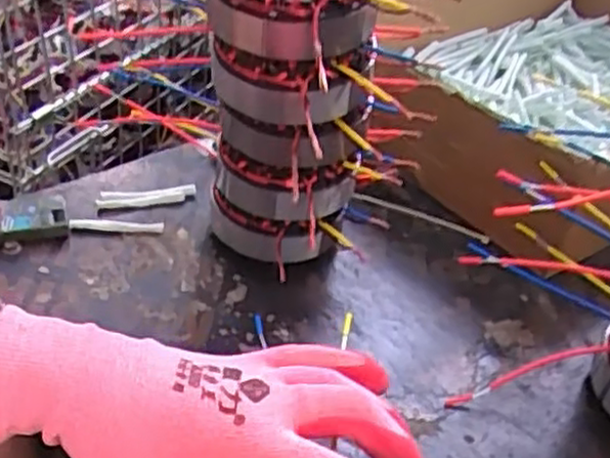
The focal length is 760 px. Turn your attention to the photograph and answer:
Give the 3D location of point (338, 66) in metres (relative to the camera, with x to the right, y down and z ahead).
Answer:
(0.016, -0.081, 0.384)

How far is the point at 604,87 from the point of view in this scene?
64.2 centimetres

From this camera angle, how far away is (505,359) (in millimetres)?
450

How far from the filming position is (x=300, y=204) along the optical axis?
441 mm

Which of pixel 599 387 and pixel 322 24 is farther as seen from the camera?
pixel 599 387

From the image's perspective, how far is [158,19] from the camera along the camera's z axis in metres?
1.299

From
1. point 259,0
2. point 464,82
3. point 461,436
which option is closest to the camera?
point 259,0

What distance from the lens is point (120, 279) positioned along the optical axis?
467mm

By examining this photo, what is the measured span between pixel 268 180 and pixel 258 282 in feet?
0.238

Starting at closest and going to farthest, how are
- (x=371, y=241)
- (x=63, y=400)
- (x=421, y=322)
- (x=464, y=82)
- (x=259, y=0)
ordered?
(x=63, y=400), (x=259, y=0), (x=421, y=322), (x=371, y=241), (x=464, y=82)

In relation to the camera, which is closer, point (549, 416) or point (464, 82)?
point (549, 416)

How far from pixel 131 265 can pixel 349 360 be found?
181 mm

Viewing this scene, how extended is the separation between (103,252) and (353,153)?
172 millimetres

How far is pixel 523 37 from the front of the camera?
0.699 metres

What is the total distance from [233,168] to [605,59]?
422 millimetres

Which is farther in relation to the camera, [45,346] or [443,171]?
[443,171]

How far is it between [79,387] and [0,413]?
33 mm

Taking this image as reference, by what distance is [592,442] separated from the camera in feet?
1.361

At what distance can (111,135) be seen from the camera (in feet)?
3.796

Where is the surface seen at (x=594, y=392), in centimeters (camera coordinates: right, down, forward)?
(15.9, 9.1, 43.2)

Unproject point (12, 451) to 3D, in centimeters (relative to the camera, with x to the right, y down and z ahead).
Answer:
(-16.3, 12.4, 41.4)

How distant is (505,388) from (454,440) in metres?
0.048

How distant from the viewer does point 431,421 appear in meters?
0.409
